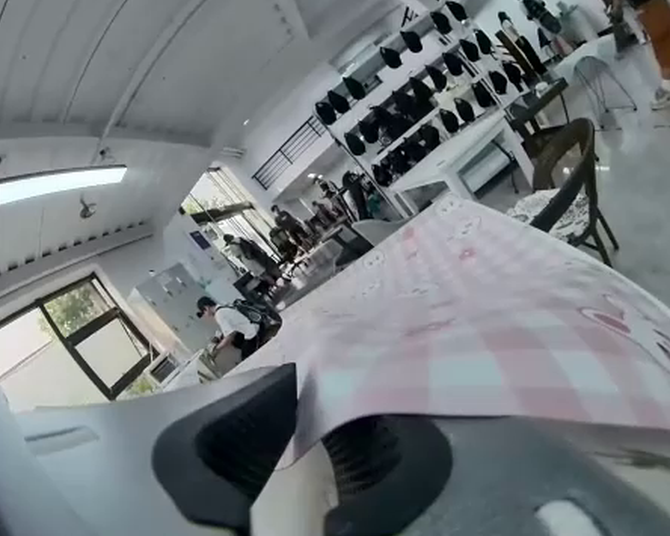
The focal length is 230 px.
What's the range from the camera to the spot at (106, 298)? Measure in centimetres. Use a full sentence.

The spot at (106, 298) appears at a camera distance of 230.8 cm.

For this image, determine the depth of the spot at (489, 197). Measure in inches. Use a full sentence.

The spot at (489, 197) is at a depth of 80.6 in.

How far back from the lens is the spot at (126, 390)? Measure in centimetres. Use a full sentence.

In camera coordinates, the spot at (126, 390) has a depth of 202.8 cm.

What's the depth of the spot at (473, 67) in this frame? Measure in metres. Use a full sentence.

Seen from the camera, the spot at (473, 67) lies at a depth of 1.691 m.

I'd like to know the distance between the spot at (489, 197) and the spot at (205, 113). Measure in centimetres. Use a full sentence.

As the crow flies, the spot at (489, 197) to the spot at (205, 113) is 332.8 cm.

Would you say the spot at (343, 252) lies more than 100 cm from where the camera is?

Yes

